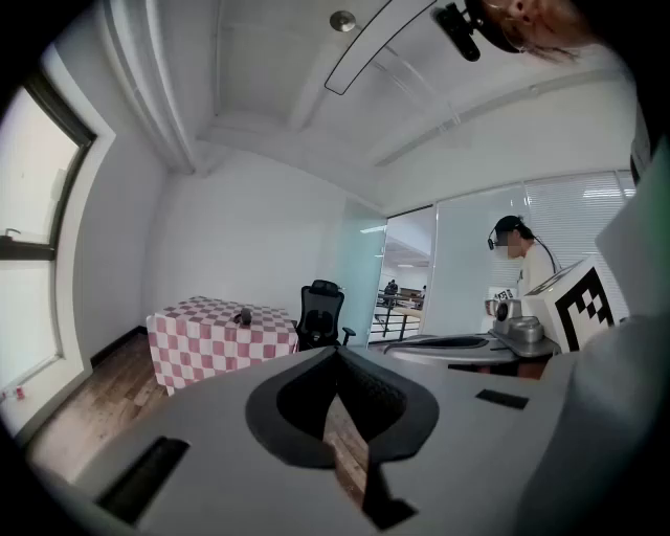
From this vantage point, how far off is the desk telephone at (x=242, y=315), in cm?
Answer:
Around 83.4cm.
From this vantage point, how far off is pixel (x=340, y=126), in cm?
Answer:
Around 204.6cm.
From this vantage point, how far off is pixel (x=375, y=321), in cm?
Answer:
Around 299.5cm.
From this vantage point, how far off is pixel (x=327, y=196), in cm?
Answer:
Around 215.9cm.
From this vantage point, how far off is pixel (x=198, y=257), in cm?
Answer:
Around 145.0cm.
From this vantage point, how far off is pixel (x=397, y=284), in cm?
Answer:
Around 323.3cm.
